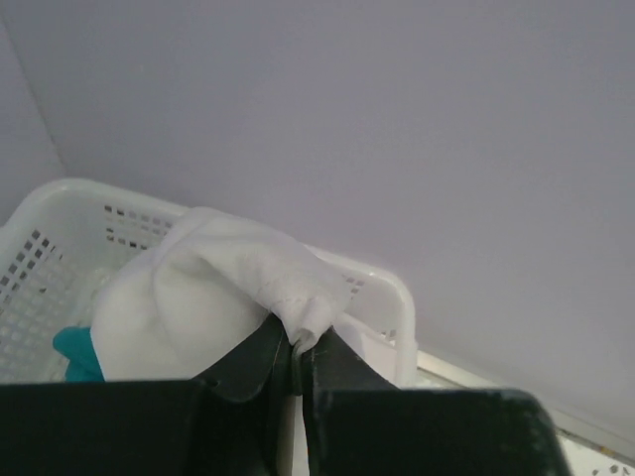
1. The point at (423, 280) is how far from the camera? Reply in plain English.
The camera is 35.0 cm from the point at (423, 280).
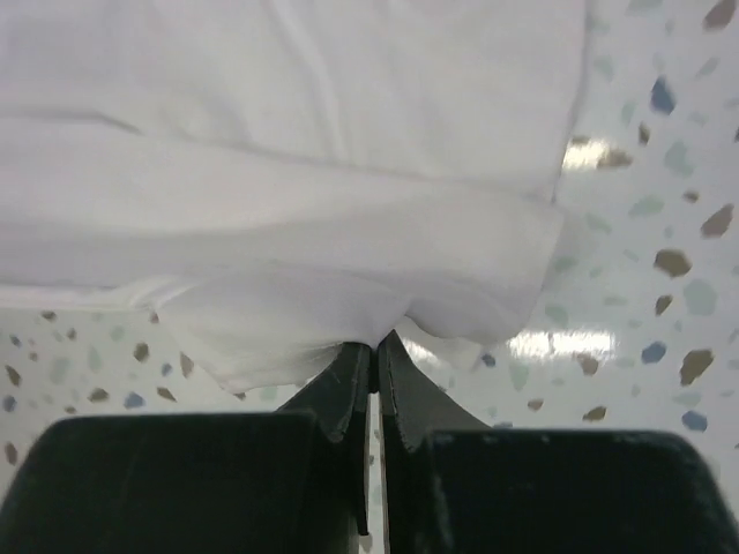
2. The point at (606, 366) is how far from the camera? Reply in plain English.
The camera is 29.1 cm from the point at (606, 366).
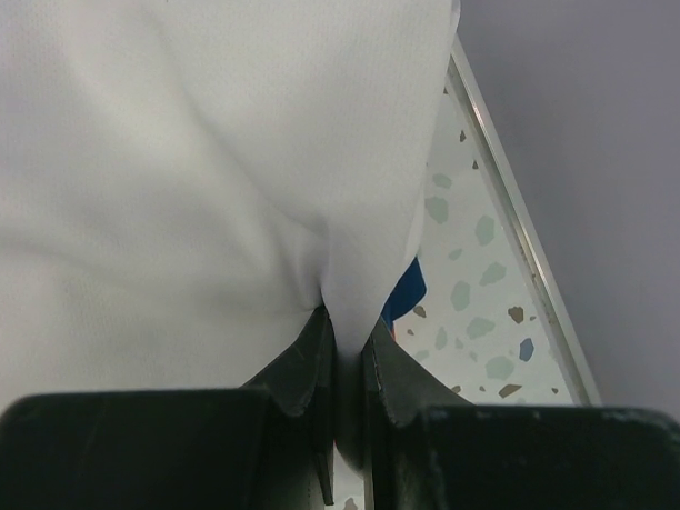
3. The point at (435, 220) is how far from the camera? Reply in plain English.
The camera is 27.4 cm from the point at (435, 220).
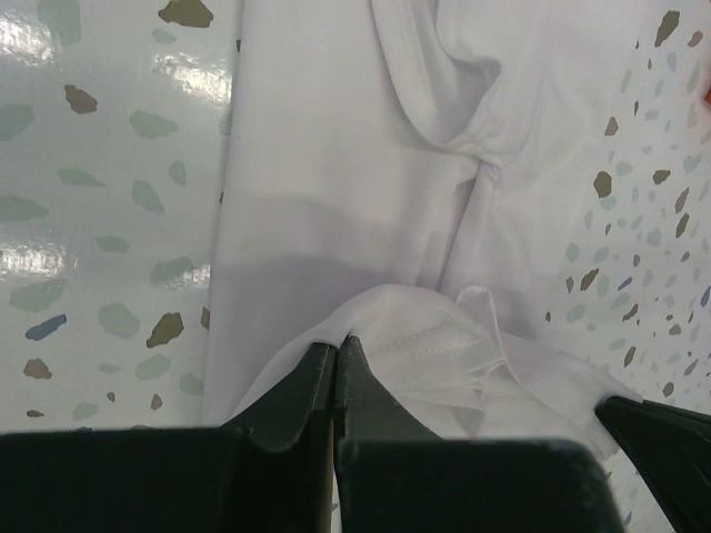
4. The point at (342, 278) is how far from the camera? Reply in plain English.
The camera is 22.6 cm from the point at (342, 278).
